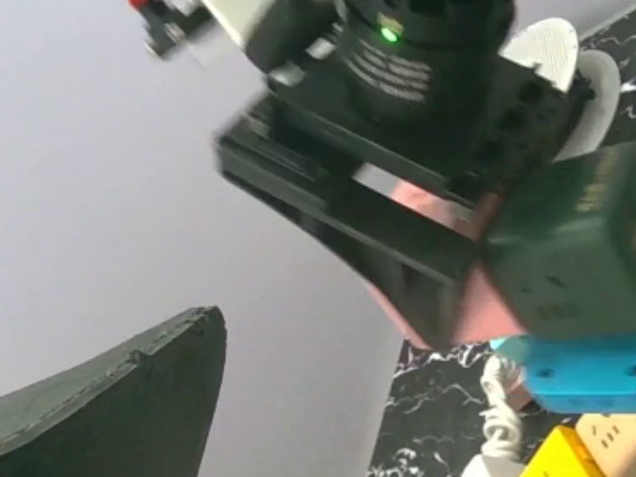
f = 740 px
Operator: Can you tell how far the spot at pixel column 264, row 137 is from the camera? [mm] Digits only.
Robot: 249
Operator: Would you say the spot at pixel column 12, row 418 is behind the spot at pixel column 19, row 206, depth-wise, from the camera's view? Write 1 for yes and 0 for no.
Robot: 0
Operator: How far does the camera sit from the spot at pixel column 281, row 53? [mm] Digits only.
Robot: 234
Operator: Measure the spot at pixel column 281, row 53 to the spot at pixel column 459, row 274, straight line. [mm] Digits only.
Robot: 91
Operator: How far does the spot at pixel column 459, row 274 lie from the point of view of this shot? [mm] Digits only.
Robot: 245
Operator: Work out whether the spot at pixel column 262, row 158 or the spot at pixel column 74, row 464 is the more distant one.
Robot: spot at pixel column 262, row 158
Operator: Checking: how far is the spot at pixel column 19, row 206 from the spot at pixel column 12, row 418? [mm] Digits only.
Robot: 677
